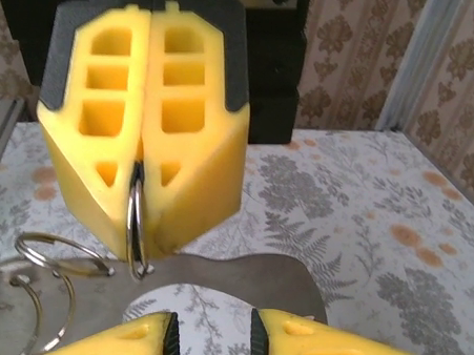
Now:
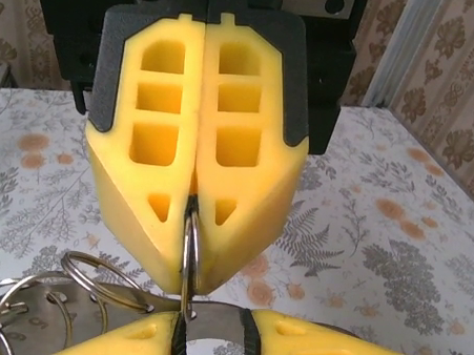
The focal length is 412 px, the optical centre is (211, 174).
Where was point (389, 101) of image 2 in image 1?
[403, 124]
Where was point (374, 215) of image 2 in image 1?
[389, 242]
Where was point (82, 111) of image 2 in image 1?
moved
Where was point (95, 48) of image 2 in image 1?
moved
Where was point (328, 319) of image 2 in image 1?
hidden
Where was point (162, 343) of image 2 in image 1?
on the gripper
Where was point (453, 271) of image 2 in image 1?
out of view
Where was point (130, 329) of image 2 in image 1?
on the gripper
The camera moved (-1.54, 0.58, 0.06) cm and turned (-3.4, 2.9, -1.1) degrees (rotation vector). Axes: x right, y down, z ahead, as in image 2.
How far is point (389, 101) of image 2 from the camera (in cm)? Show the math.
Match in image 1: (403, 124)
Lens distortion: small
Without the rotation = (403, 124) rotated by (3.4, -2.9, 1.1) degrees = (381, 104)
Disparity in x = 381 - 389 = -8 px, too small to triangulate
Depth by eye ≈ 86.2 cm
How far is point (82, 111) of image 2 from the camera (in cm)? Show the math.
Match in image 1: it moved, so can't triangulate
Depth by eye ≈ 16.6 cm
